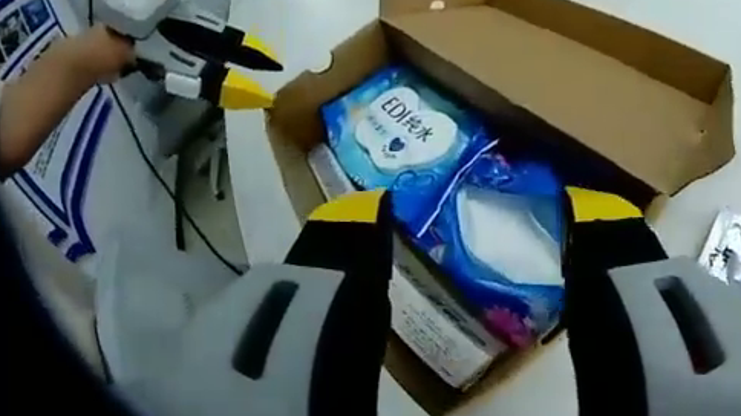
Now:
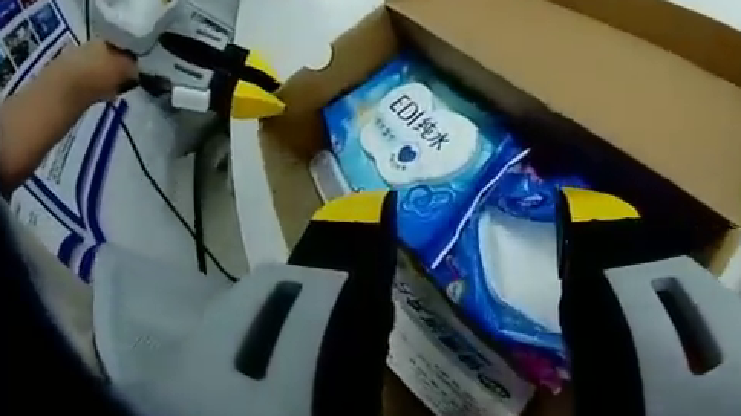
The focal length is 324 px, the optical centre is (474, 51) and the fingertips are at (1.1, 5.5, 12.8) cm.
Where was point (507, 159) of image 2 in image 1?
[480, 147]
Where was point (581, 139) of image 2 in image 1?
[542, 131]
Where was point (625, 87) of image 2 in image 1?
[581, 92]
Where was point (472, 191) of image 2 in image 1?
[451, 173]
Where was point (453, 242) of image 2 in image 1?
[436, 214]
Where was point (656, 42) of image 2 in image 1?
[616, 57]
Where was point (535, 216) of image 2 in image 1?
[503, 189]
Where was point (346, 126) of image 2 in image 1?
[341, 122]
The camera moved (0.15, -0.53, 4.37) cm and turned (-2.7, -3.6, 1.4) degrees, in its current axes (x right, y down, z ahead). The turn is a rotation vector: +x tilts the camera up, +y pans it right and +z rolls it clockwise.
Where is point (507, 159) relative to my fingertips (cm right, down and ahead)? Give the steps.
Match in image 1: (480, 147)
Lens distortion: small
With the camera's turn undone = (480, 147) rotated by (2.7, 3.6, -1.4) degrees = (502, 130)
Shift in y = 130 - 159 = -29 px
Pixels from centre = 130 - 51 = 79 px
Depth = (focal length * move down - pixels from centre * move ahead) / shift = (324 * (-0.53) - 79 * 4.37) / (-29) = (-171.72 - 345.23) / (-29) = -516.95 / (-29) = 17.8 cm
Right of the camera: about 1.9 cm
Down from the camera: about 6.2 cm
From the fingertips = (right, down, depth) - fingertips = (1.9, 6.2, 17.8) - (1.1, 5.5, 12.8) = (0.8, 0.7, 5.0) cm
Would the fingertips close on that exact spot? no
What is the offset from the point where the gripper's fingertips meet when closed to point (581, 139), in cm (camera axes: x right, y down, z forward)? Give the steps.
Match in image 1: (542, 131)
Lens distortion: too large to triangulate
Depth: about 14.1 cm
Right of the camera: about 5.0 cm
Down from the camera: about 4.2 cm
From the fingertips = (right, down, depth) - fingertips = (5.0, 4.2, 14.1) - (1.1, 5.5, 12.8) = (3.9, -1.3, 1.3) cm
Would the fingertips close on that exact spot? maybe
